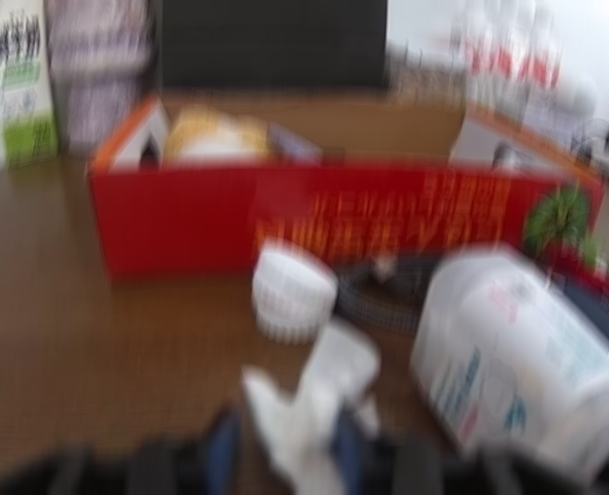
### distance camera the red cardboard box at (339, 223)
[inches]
10 inches

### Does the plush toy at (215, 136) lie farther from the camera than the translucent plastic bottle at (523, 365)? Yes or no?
yes

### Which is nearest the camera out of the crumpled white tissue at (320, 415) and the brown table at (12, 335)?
the crumpled white tissue

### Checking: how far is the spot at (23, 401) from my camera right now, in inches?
7 inches

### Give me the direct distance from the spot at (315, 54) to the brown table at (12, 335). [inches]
17 inches

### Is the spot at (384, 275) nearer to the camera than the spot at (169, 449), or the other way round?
the spot at (169, 449)

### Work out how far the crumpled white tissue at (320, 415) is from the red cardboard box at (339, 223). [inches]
5 inches

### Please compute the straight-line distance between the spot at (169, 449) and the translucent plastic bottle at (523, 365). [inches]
4 inches

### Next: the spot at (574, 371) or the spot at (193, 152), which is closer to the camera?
the spot at (574, 371)

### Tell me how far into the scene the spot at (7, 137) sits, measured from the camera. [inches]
19 inches

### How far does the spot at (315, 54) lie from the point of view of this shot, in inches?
19 inches

